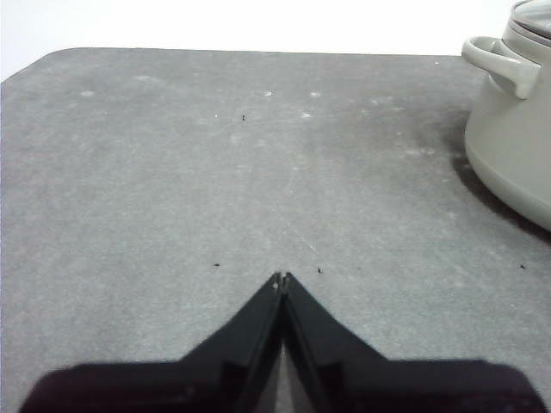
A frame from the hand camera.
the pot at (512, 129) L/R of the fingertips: right
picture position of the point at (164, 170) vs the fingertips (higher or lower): higher
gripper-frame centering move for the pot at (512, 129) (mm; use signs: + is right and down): 175, -22
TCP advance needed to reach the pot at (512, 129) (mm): 185
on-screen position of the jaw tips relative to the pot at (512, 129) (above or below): below
